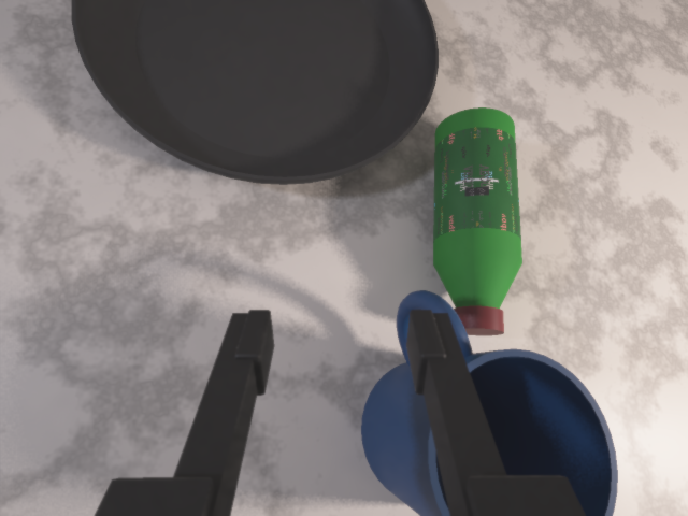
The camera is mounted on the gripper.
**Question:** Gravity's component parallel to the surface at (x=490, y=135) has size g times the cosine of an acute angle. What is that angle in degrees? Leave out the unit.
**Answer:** 83

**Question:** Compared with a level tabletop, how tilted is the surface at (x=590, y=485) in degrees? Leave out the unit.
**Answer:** 90

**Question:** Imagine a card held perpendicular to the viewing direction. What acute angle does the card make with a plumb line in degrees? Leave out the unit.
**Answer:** 69

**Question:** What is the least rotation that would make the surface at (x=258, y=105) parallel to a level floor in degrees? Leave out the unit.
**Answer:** 0

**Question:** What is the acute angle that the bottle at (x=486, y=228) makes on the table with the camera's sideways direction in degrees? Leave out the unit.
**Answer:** 85

